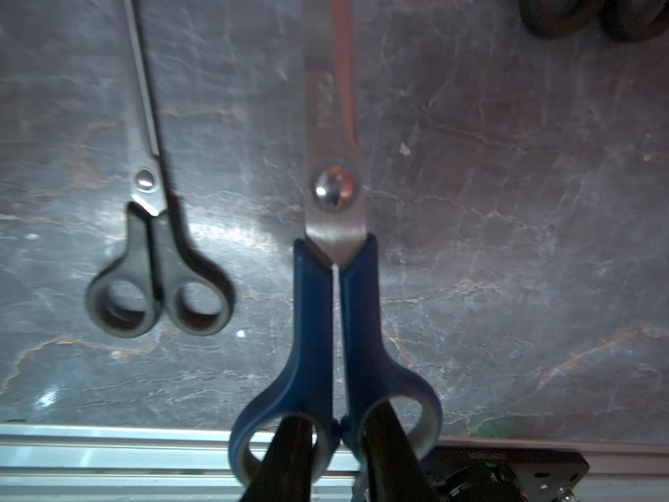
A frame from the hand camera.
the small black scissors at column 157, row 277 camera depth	5.2 in
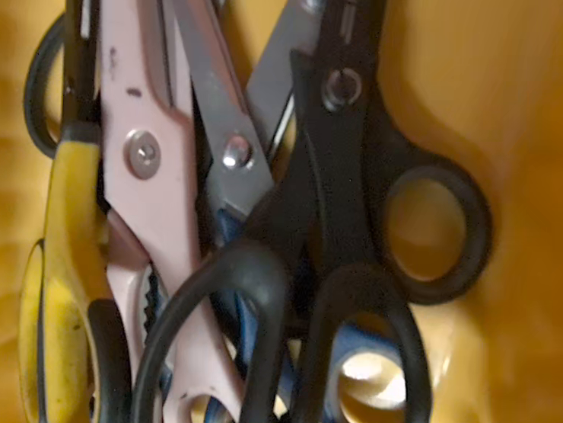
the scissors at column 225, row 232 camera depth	5.4 in
